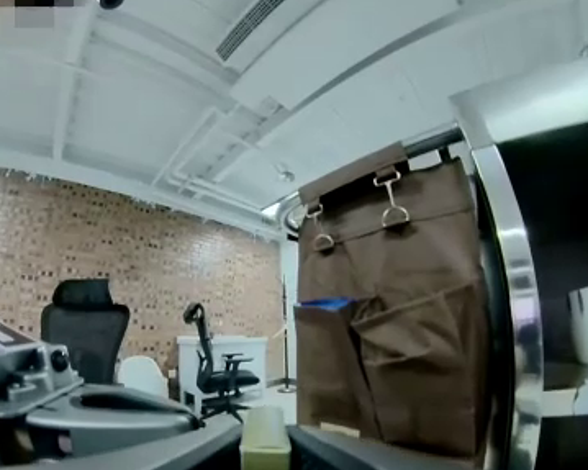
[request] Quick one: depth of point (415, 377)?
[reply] 20.1 centimetres
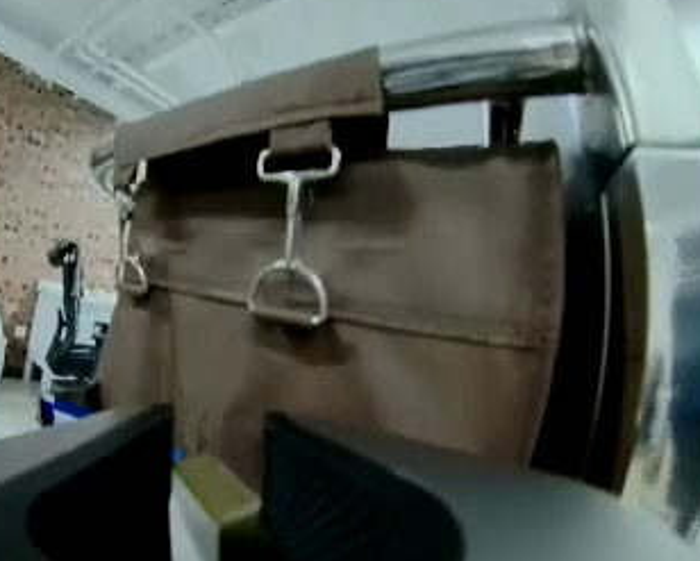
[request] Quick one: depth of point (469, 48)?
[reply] 10.4 centimetres
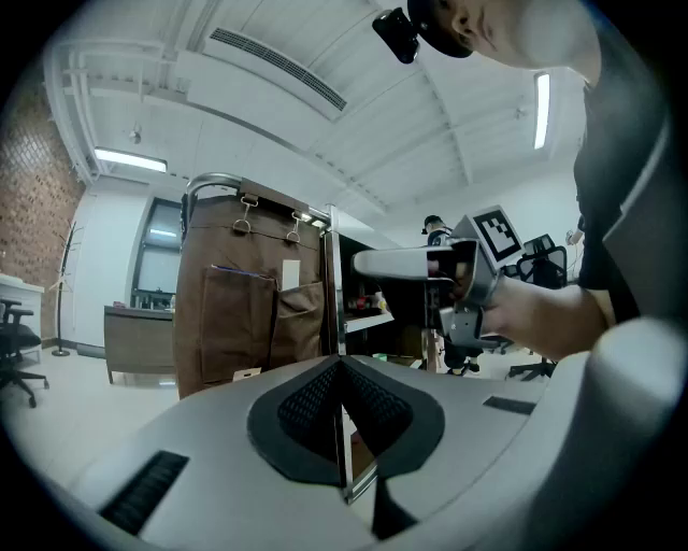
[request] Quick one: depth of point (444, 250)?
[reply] 14.4 centimetres
